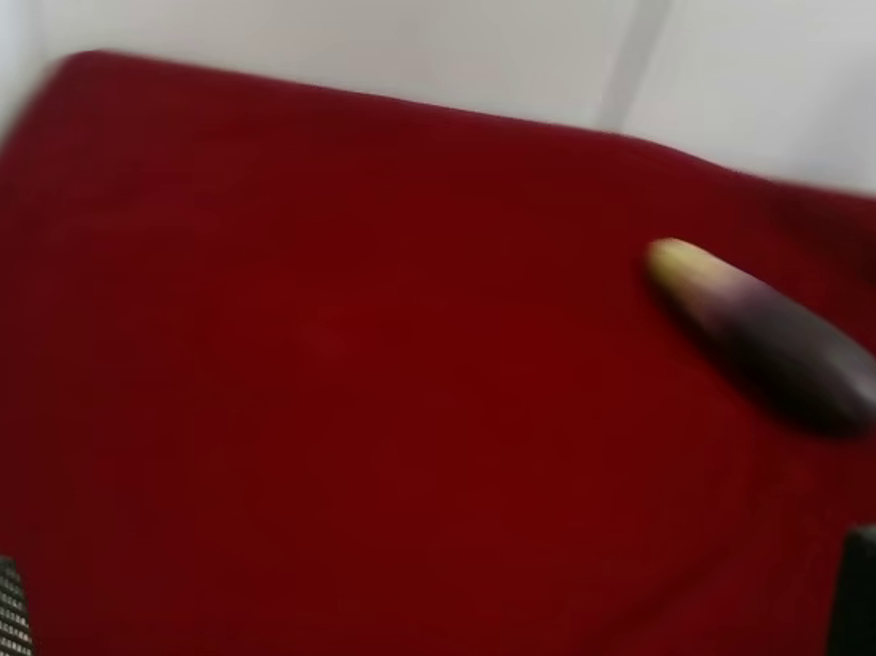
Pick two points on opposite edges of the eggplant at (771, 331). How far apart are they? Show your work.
Actual size: about 5.0 cm
Edge pixels: (739, 381), (792, 301)
Size in pixels = sqrt((792 - 739)^2 + (381 - 301)^2) = 96 px
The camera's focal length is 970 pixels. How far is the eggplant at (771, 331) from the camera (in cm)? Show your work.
Distance from the camera = focal length * actual size / size in pixels = 970 * 5.0 / 96 = 50.5 cm
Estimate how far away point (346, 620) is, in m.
0.405
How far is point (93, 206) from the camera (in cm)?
54.6
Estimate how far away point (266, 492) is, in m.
0.440
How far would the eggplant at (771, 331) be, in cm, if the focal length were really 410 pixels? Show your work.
Distance from the camera = focal length * actual size / size in pixels = 410 * 5.0 / 96 = 21.4 cm
